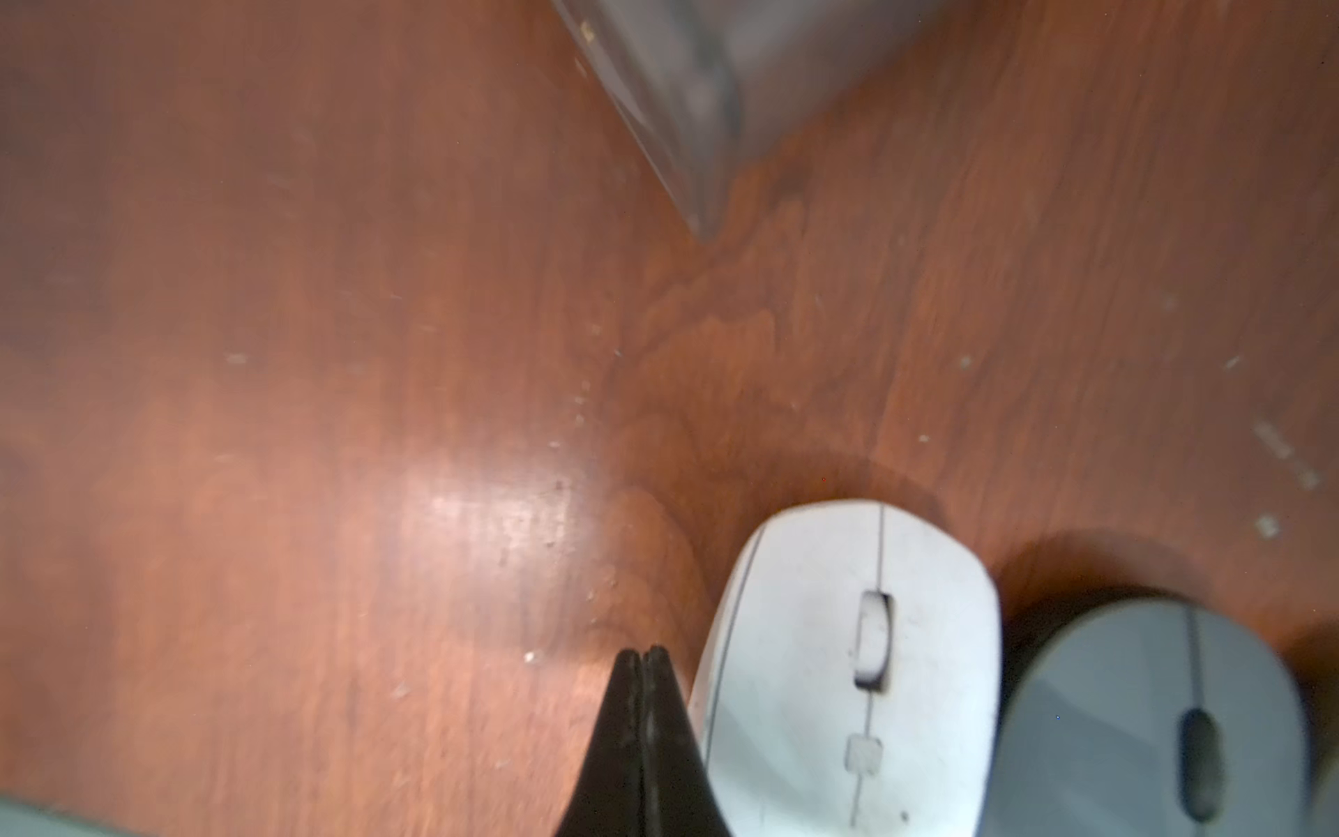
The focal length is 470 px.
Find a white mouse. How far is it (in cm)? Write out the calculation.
Position in the image: (844, 704)
Opposite edges: (699, 668), (1000, 668)
Span in the image = 1000 - 699 = 301 px
Physical span ≈ 5.9 cm
Distance = focal length * physical span / span in the image = 470 * 5.9 / 301 = 9.2 cm
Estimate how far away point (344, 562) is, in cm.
12.2
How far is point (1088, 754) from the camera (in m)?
0.096
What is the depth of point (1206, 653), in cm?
9.4
